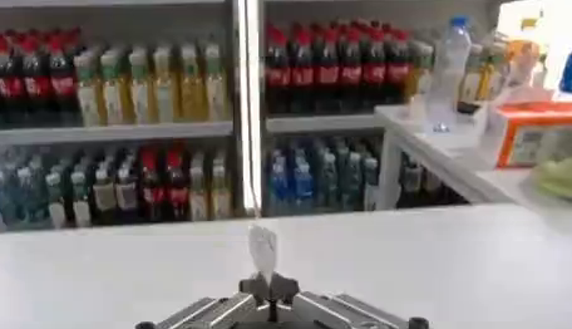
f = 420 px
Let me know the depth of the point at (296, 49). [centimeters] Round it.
122 centimeters.
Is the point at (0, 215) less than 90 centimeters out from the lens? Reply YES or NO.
NO.
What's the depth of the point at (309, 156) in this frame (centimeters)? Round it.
140 centimeters.
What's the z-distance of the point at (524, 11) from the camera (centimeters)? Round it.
159 centimeters.
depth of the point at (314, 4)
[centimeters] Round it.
144 centimeters.
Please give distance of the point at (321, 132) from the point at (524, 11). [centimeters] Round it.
86 centimeters.
